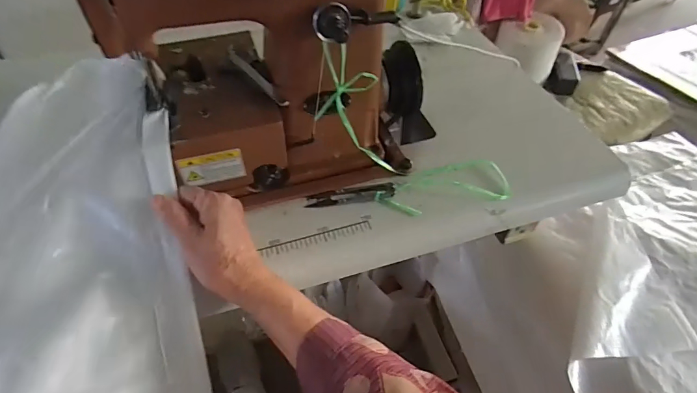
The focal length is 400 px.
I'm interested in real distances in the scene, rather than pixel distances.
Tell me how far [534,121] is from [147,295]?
20.15 inches

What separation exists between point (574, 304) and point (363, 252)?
36.7 cm

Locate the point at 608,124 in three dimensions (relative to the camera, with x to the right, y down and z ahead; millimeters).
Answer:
(647, -179, 997)

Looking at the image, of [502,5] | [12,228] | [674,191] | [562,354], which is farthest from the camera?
[502,5]

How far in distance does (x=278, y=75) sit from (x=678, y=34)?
2015mm

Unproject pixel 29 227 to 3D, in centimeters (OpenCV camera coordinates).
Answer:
(-27.1, 2.6, 34.1)

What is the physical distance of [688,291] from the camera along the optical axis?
0.595m

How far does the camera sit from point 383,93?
1.574 feet

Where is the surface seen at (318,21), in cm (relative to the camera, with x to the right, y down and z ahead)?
(-2.5, -14.9, 34.2)

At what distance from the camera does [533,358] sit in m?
0.598

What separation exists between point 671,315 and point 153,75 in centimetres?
73.1

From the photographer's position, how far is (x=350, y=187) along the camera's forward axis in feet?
1.528

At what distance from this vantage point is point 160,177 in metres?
0.364

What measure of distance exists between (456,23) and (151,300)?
0.642 m

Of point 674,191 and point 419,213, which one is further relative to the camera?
point 674,191

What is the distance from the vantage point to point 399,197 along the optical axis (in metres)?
0.455

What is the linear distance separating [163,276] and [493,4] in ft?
3.344

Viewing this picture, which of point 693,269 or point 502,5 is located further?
point 502,5

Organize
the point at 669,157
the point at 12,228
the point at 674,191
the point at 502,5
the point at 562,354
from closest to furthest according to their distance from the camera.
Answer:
1. the point at 12,228
2. the point at 562,354
3. the point at 674,191
4. the point at 669,157
5. the point at 502,5

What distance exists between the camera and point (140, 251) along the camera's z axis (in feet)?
1.176

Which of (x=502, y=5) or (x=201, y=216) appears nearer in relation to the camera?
(x=201, y=216)

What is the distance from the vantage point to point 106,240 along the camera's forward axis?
1.167 feet

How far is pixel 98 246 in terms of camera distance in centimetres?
35.4
